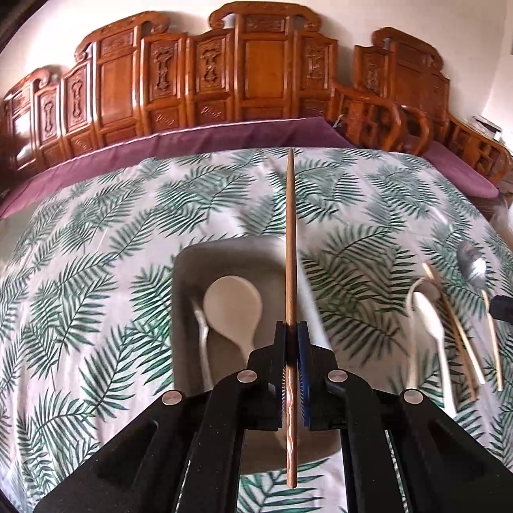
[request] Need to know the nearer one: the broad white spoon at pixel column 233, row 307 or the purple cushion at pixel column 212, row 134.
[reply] The broad white spoon
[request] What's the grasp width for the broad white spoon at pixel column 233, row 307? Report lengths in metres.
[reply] 0.062 m
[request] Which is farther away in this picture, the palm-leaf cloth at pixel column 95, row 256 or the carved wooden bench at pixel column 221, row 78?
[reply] The carved wooden bench
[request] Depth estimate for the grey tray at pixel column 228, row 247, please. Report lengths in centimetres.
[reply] 24.4 cm
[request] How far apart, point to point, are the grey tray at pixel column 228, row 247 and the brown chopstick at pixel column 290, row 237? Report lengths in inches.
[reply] 4.7 in
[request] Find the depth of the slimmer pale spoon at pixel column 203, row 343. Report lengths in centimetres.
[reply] 21.1 cm
